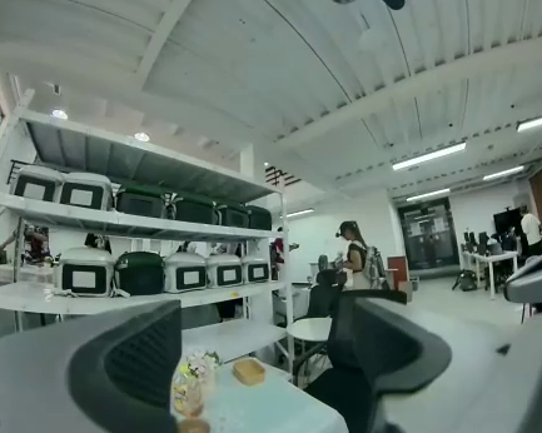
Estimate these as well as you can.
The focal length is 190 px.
Input: If I'm looking through this camera, how far away is the spot at pixel (291, 132) in feet? Return JSON.
Output: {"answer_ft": 7.9}
Input: Need depth of the spot at pixel (224, 71) from the camera. Measure in feet. Return JSON.
Output: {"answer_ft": 4.8}
Input: Is the spot at pixel (184, 228) in excess of 1.6 feet from the lens? Return JSON.
Output: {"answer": true}
Input: Camera-to-spot at pixel (387, 130) range in feet? Return JSON.
Output: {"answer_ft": 7.8}
Input: Pick the farther one: the spot at pixel (227, 238) or the spot at pixel (306, 327). Return JSON.
Output: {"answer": "spot at pixel (227, 238)"}
Input: What distance separates the spot at pixel (230, 85) from the camera in feet? Return JSON.
Output: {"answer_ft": 5.3}
